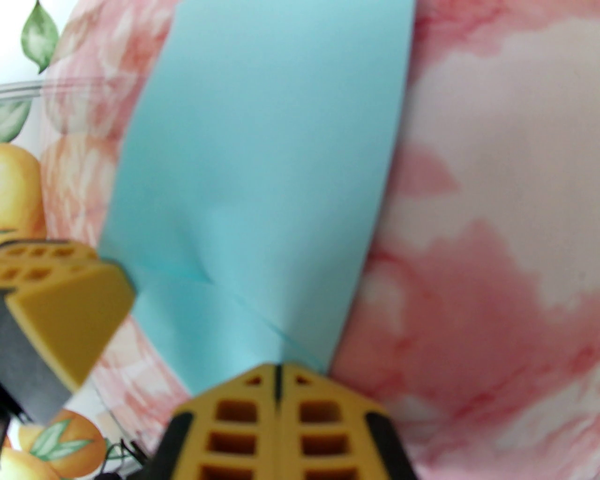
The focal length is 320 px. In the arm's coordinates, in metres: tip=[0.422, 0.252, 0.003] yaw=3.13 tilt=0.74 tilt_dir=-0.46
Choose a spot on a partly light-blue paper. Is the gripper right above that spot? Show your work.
Partly light-blue paper: at (261, 135)
Where the gripper would land: (296, 380)
Error right in the picture ≈ -0.008 m
Error up in the picture ≈ 0.074 m
Picture right, in the arm's axes = (cos(yaw), sin(yaw)) = (cos(3.13), sin(3.13)) = (-1.000, 0.012)
Picture up, in the arm's axes = (-sin(yaw), cos(yaw)) = (-0.012, -1.000)
Move = error right · picture right + error up · picture up = -0.008 · (-1.000, 0.012) + 0.074 · (-0.012, -1.000) = (0.007, -0.074) m
New position = tip + move = (0.422, 0.252) + (0.007, -0.074) = (0.429, 0.178) m
Distance to move = √(0.007² + (-0.074)²) = 0.074 m
Lined up (within 0.02 m)? 0.074 ≥ 0.02, so no
